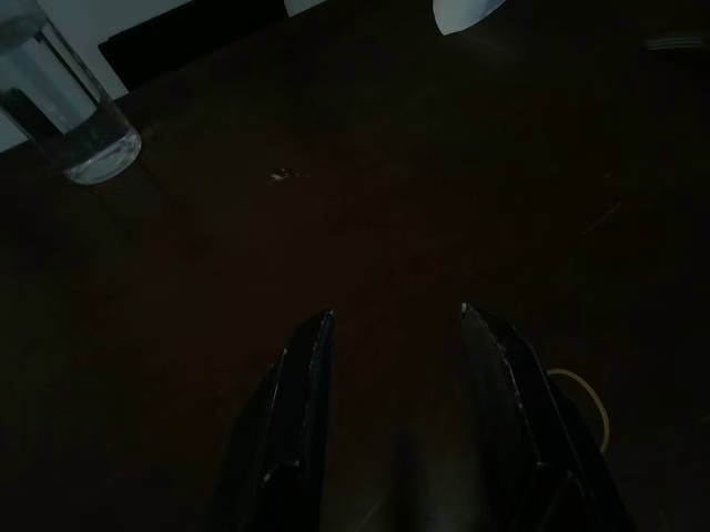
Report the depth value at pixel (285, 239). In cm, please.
29.0cm
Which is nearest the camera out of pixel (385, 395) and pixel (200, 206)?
pixel (385, 395)
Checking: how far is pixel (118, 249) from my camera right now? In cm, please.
32.2cm
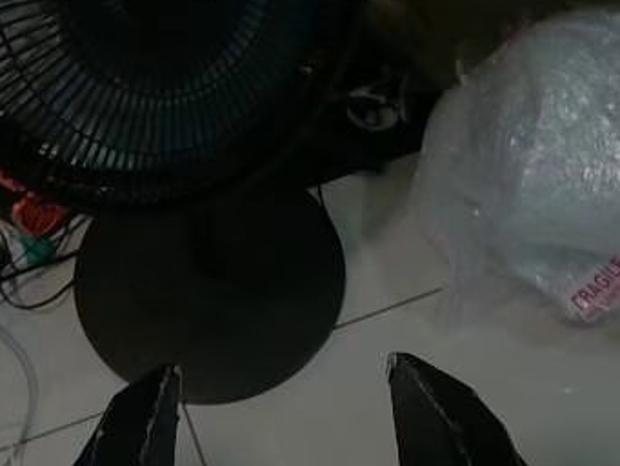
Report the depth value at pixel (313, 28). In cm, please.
59.6cm
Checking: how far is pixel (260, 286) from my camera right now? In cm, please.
90.0cm
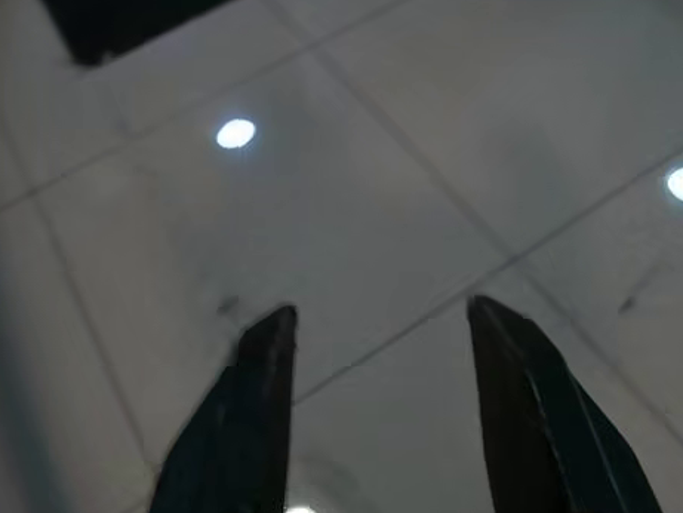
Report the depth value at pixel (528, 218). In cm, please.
87.4cm
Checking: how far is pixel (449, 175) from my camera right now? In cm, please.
92.3cm
